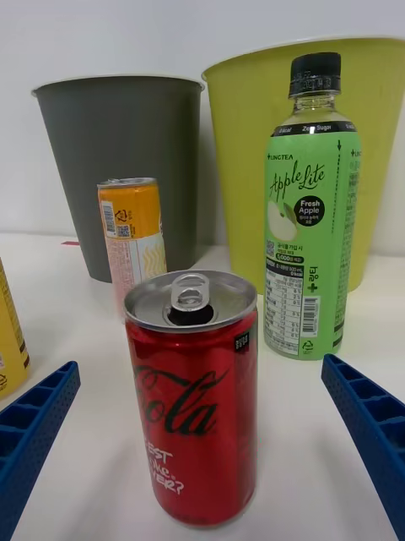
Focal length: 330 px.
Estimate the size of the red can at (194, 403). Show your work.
Real size ≈ 10.9 cm
Edges: (189, 272), (199, 524)
Size in the image = √((199 − 189)² + (524 − 272)²) = 252 px
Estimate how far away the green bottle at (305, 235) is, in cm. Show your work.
Real size ≈ 20.6 cm
Edges: (294, 357), (322, 52)
Size in the image = √((322 − 294)² + (357 − 52)²) = 306 px
Distance from the camera = focal length × real size ÷ size in the image = 330 × 20.6 ÷ 306 = 22.2 cm
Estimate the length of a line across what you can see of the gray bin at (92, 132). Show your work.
Real size ≈ 16.5 cm
Edges: (63, 185), (196, 162)
Size in the image = √((196 − 63)² + (185 − 162)²) = 135 px
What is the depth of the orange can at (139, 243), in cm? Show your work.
Real size ≈ 4.9 cm
Edges: (107, 247), (163, 241)
Size in the image = √((163 − 107)² + (247 − 241)²) = 56 px
Distance from the camera = focal length × real size ÷ size in the image = 330 × 4.9 ÷ 56 = 28.9 cm
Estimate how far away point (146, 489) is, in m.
0.166
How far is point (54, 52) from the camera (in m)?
0.525
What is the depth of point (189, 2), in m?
0.430
